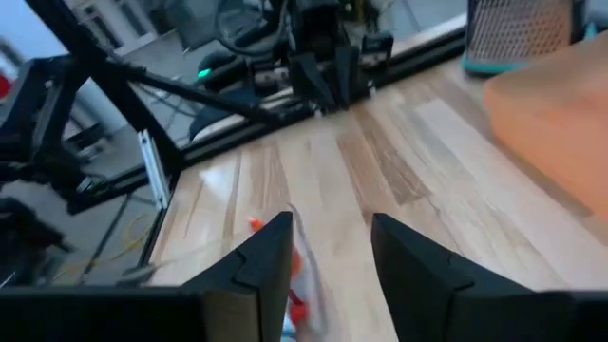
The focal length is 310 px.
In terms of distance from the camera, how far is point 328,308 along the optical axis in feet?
0.984

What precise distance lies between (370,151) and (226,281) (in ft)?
1.357

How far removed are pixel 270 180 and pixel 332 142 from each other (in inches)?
4.68

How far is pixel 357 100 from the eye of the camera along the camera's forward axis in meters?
0.586

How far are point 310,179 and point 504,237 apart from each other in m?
0.255

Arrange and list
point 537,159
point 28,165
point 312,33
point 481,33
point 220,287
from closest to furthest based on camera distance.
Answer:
point 220,287, point 537,159, point 312,33, point 481,33, point 28,165

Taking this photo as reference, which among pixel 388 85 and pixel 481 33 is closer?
pixel 481 33

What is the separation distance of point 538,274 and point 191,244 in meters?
0.409

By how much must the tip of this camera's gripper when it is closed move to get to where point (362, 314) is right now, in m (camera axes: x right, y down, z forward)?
(0.043, 0.111, 0.174)

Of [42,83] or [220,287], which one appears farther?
[42,83]

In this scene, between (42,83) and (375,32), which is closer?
(375,32)

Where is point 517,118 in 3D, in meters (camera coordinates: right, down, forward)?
(0.223, -0.058, 0.323)

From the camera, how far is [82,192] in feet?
2.148

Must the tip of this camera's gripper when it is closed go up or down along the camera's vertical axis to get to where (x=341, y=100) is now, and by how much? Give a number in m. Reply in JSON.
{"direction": "up", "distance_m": 0.105}

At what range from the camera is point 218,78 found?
35.13 inches

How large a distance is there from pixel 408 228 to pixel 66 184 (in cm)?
75.2

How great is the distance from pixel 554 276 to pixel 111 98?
2.117 feet

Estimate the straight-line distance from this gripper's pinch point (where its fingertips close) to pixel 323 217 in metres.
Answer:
0.287

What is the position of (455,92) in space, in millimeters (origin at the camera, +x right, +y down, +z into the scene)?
(238, -127, 486)

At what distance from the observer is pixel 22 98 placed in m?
0.589

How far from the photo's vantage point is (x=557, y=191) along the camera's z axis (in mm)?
300

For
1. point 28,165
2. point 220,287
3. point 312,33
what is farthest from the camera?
point 28,165

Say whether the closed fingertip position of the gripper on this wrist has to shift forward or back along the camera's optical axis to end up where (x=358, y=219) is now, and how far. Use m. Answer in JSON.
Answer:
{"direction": "forward", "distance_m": 0.259}

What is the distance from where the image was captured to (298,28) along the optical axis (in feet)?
1.233

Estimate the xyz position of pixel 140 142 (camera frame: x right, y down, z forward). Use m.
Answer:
(-0.310, -0.057, 0.582)

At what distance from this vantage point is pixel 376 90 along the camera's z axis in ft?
1.914

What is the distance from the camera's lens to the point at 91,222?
24.85 inches
